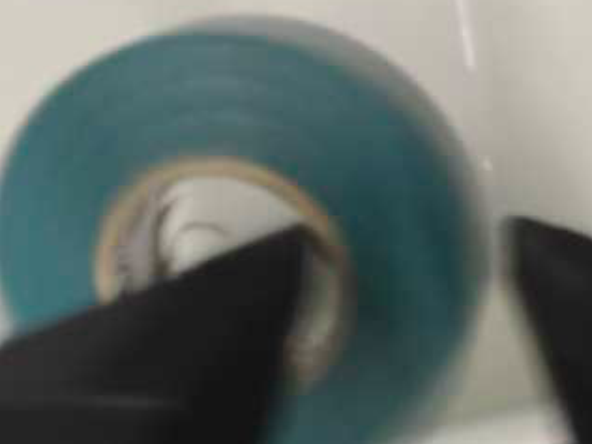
<question>camera to the spot at [518, 186] distance pls
Report lengths in millimeters. Roughly is fine.</question>
<answer>249 mm</answer>
<question>Does the spot at [118, 429] or the spot at [446, 418] sit farther from the camera?</question>
<answer>the spot at [446, 418]</answer>
<question>What's the range from the camera to the spot at [141, 27]? Report lengths in millimeters. Roughly is fine.</question>
<answer>238 mm</answer>
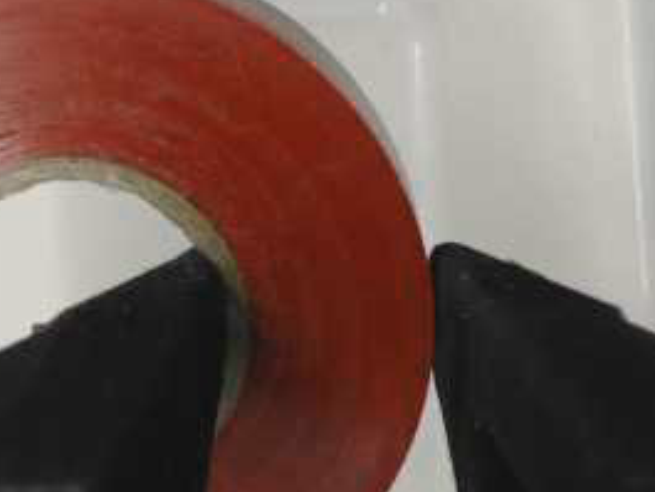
<question>camera to the spot at [520, 372] distance pls
Report lengths in millimeters. Roughly is fine.</question>
<answer>119 mm</answer>
<question>Does the spot at [105, 406] or the spot at [137, 213] sit farther from the camera?</question>
<answer>the spot at [137, 213]</answer>
<question>What's the range from the camera to the spot at [359, 431]? Report lengths in millimeters. Roughly is fine.</question>
<answer>154 mm</answer>
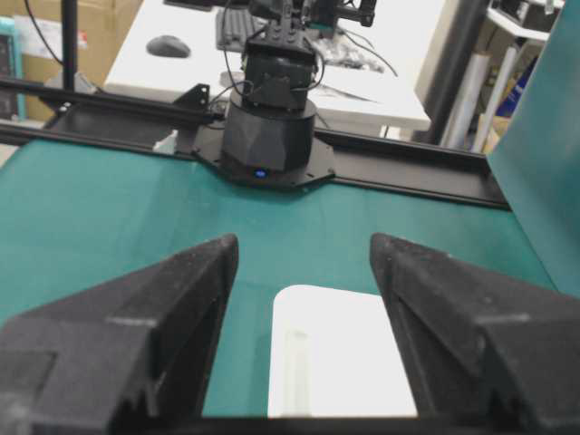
<question>camera to the spot at [293, 246] distance pls
Report lengths in millimeters. Roughly is fine.</question>
<answer>697 mm</answer>
<question>Does the spot at [149, 184] or the spot at [362, 395] sit farther from the camera?</question>
<answer>the spot at [149, 184]</answer>
<question>What's the range from the camera to the spot at [110, 18]? Report lengths in millimeters. Roughly is fine.</question>
<answer>2081 mm</answer>
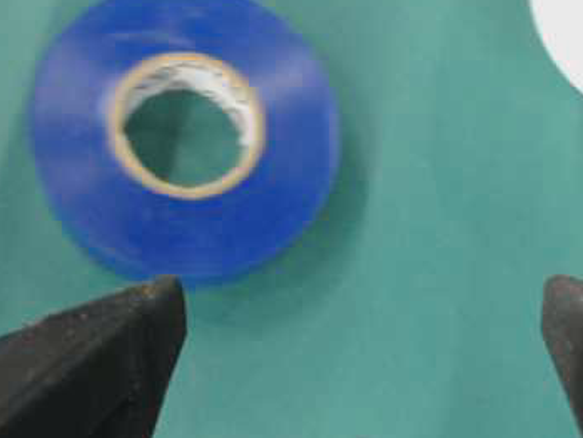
<question>camera to the spot at [438, 280] distance pls
Report lengths in millimeters. Roughly is fine.</question>
<answer>286 mm</answer>
<question>What's the range from the camera to the spot at [326, 273]? Report lengths in millimeters. Roughly is fine.</question>
<answer>281 mm</answer>
